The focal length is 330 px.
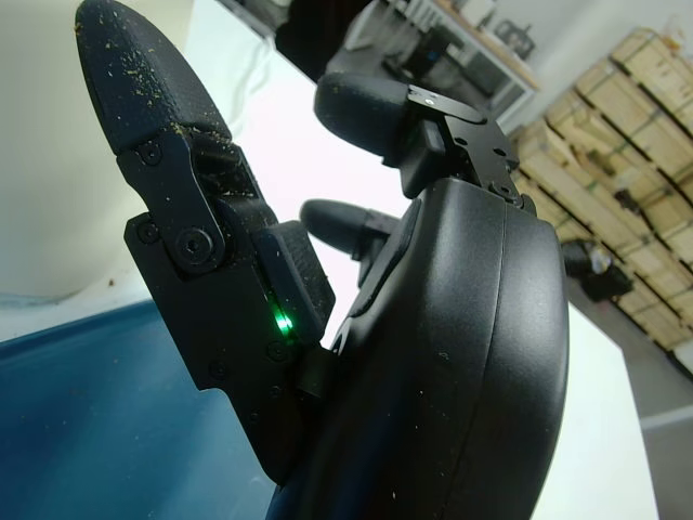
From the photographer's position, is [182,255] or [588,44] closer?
[182,255]

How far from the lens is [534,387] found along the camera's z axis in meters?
0.061

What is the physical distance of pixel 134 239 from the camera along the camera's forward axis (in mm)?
70

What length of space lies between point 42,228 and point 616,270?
10.724 ft

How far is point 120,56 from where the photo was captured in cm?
6.4

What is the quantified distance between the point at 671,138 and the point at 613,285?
1.112 meters

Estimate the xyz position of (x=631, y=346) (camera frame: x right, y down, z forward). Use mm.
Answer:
(2338, 715, 2551)

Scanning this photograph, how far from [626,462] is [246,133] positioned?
1.922ft

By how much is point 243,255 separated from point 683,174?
3359mm

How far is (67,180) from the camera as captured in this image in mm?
140

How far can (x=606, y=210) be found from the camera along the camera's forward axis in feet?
7.775

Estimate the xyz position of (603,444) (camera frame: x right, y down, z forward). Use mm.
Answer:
(311, 220, 373)

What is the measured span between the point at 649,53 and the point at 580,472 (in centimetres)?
303.5

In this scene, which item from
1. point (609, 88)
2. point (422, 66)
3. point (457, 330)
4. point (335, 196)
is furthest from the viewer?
point (422, 66)

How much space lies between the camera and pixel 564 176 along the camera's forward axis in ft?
7.664

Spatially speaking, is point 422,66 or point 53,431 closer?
point 53,431

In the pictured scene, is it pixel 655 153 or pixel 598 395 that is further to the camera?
pixel 655 153

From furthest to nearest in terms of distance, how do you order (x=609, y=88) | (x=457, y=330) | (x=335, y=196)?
(x=609, y=88) > (x=335, y=196) > (x=457, y=330)

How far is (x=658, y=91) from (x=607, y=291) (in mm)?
1456

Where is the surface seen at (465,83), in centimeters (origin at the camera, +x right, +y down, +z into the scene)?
(110.5, -148.9, 281.8)

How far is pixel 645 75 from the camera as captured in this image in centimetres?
217.3

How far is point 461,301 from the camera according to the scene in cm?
6.6

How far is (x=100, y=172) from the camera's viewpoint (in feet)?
0.494
